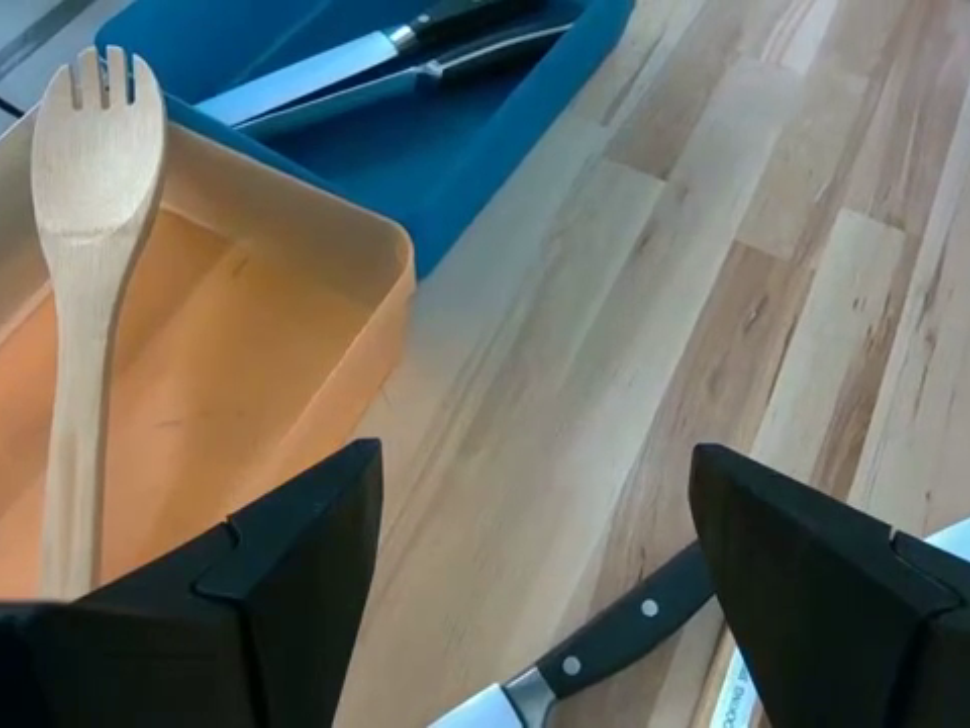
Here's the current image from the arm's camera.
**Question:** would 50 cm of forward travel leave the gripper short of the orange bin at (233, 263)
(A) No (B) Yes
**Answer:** A

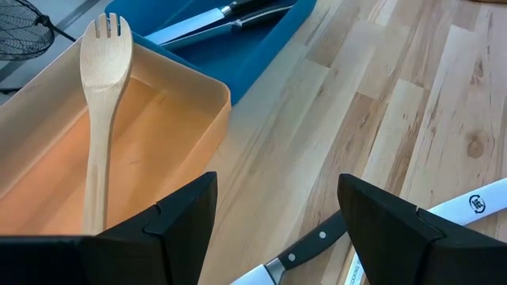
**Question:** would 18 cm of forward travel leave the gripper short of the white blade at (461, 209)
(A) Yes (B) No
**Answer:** B

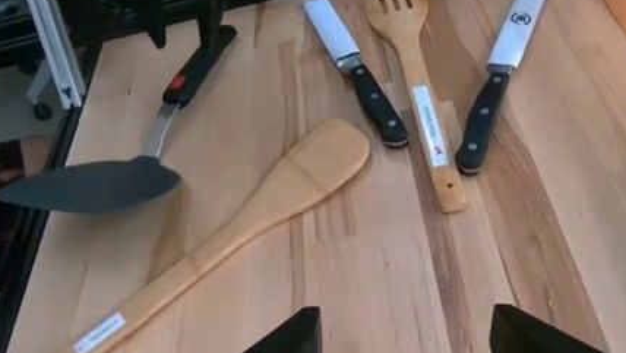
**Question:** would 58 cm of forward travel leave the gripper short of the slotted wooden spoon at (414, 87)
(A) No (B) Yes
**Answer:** A

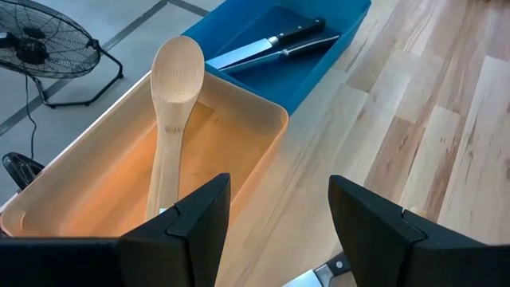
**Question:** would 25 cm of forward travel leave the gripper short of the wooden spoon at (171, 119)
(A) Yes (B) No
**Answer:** B

